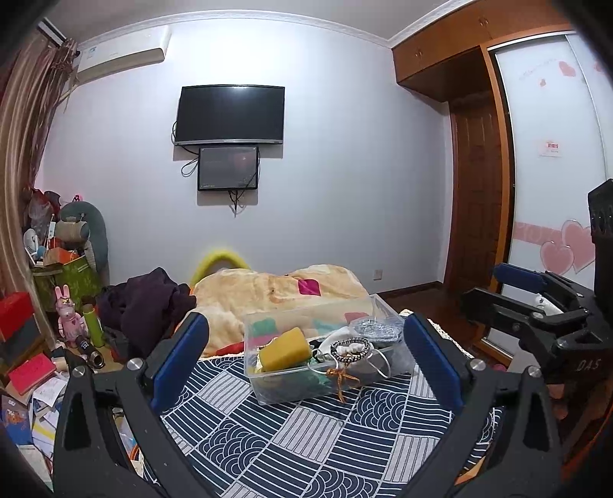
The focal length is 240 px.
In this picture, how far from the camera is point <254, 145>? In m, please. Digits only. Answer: 1.40
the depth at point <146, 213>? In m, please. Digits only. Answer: 1.31
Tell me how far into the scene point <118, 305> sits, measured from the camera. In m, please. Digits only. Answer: 0.63
